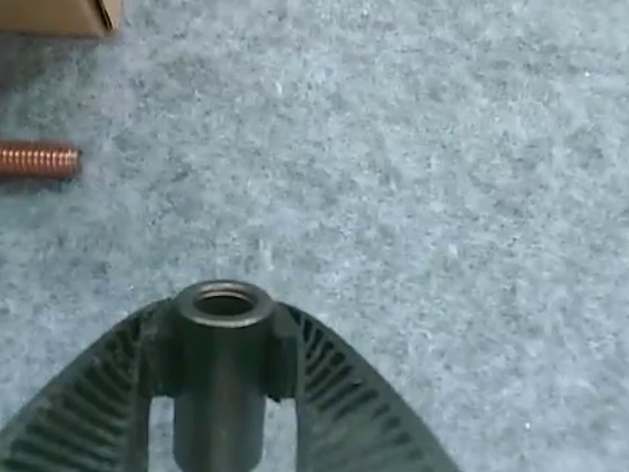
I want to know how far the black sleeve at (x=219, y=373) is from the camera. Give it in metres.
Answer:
0.110
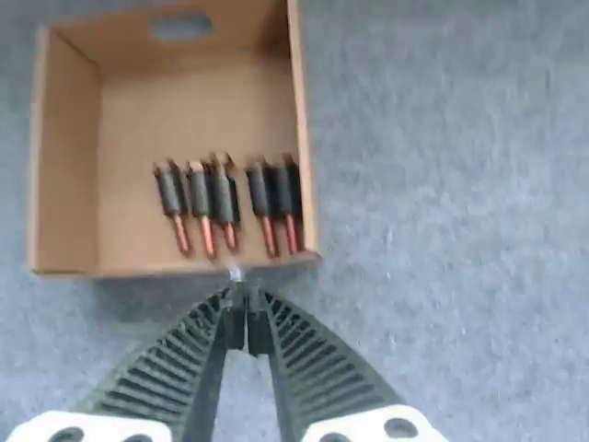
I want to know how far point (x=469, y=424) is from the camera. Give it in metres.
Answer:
0.270
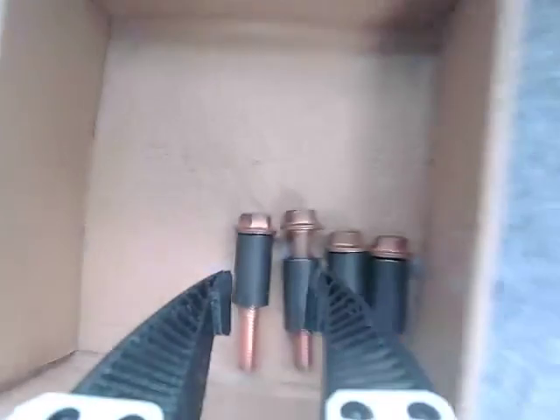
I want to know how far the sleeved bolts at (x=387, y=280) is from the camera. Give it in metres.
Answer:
0.174
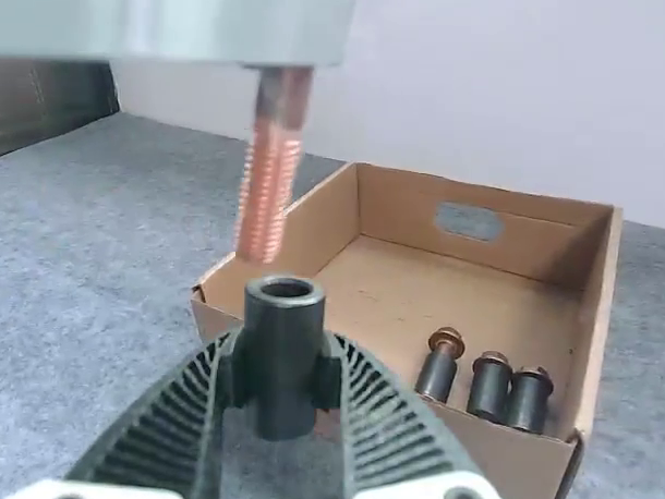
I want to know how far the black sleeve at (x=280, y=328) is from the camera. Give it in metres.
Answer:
0.108
